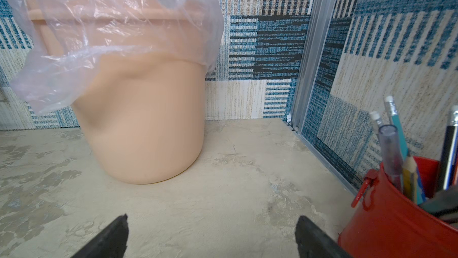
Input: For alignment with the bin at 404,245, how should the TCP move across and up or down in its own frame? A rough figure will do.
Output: 15 centimeters to the right / 5 centimeters down
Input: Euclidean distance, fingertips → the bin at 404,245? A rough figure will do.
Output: 16 centimeters
